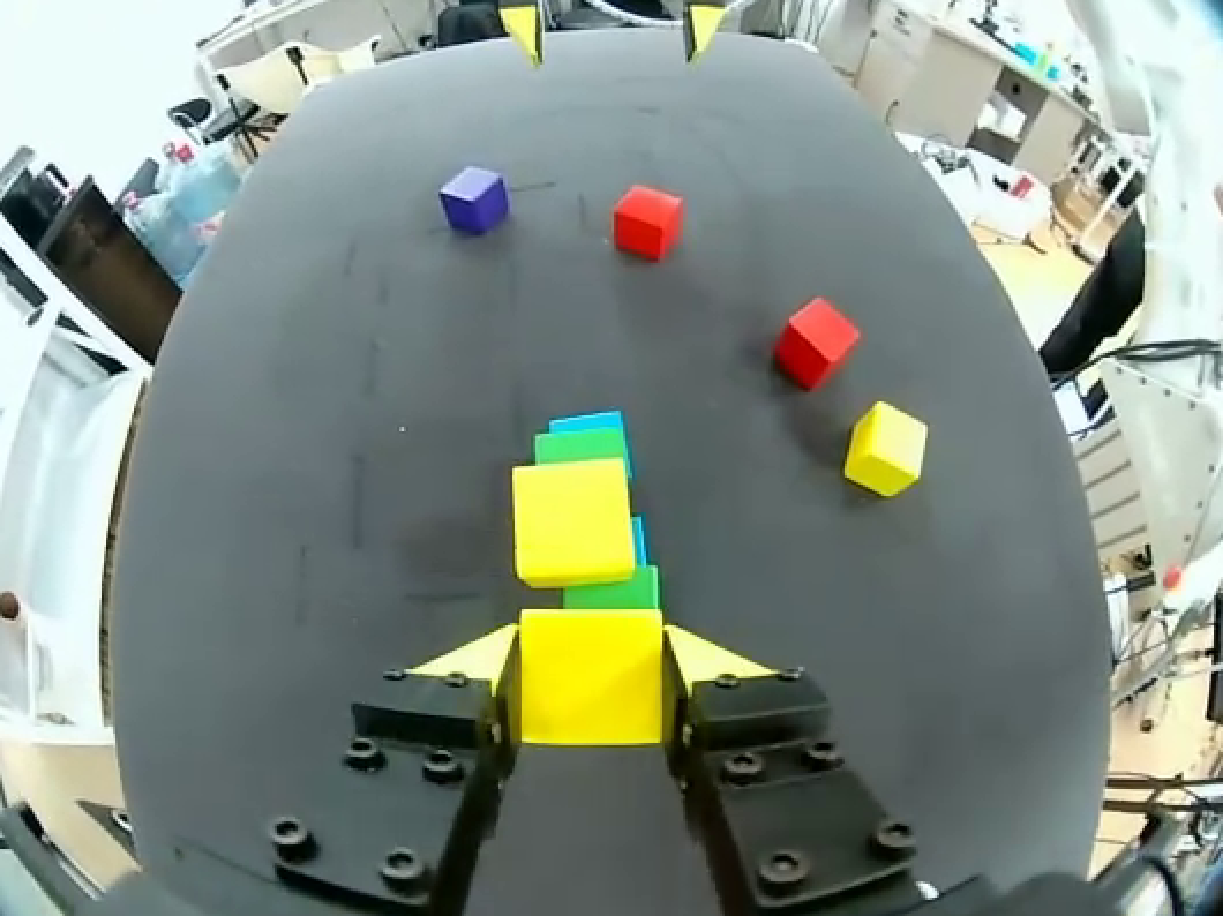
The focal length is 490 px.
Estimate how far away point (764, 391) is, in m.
0.24
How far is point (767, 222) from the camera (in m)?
0.29
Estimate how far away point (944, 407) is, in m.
0.24
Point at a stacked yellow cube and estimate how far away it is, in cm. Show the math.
Location: (573, 524)
Edge pixels: (566, 461), (577, 585)
Apparent size = sqrt((577 - 566)**2 + (585 - 461)**2) = 124 px
Physical size ~ 3.4 cm
Distance from the camera = focal length * physical size / apparent size = 490 * 3.4 / 124 = 13.4 cm
